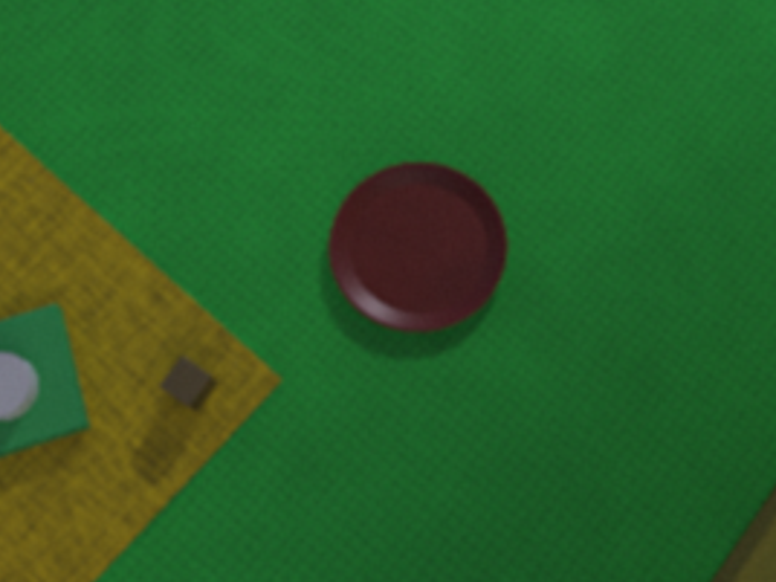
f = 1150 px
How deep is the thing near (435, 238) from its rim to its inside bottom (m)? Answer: 0.007
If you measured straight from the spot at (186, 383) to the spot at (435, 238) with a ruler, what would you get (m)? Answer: 0.211
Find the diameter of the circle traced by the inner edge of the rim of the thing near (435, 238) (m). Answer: 0.129
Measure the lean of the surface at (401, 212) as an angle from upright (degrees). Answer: 90
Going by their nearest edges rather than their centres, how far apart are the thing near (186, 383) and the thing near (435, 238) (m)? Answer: 0.110
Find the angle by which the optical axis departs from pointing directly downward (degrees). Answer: 16
